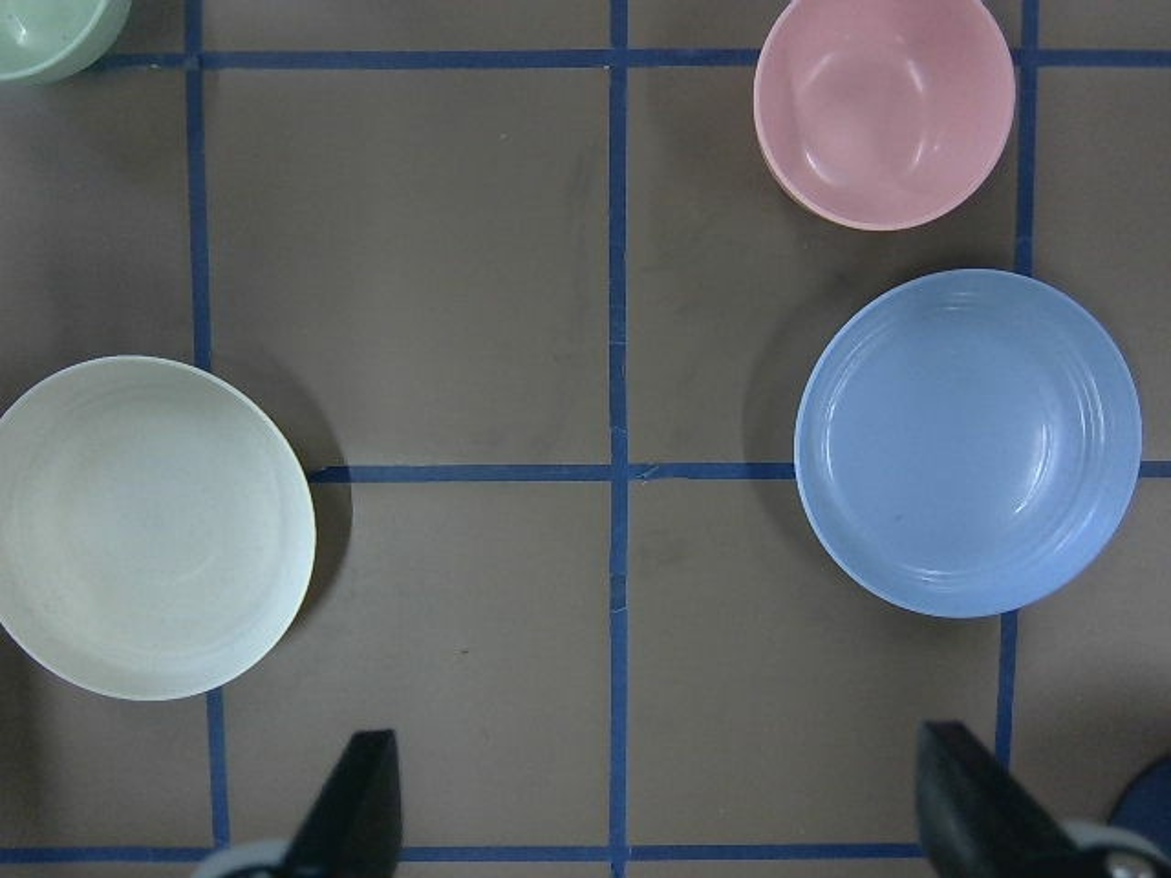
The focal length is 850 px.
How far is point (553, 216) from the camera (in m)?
0.50
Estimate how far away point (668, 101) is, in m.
0.49
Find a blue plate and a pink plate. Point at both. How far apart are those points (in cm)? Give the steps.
Blue plate: pixel (970, 449), depth ≈ 50.8 cm
Pink plate: pixel (884, 99), depth ≈ 48.5 cm
Difference across the image ≈ 20.8 cm
Depth difference = 50.8 - 48.5 = 2.3 cm
Straight-line distance = sqrt(difference across the image^2 + depth difference^2) = sqrt(20.8^2 + 2.3^2) = 20.9 cm
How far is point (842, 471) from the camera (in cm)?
50.7
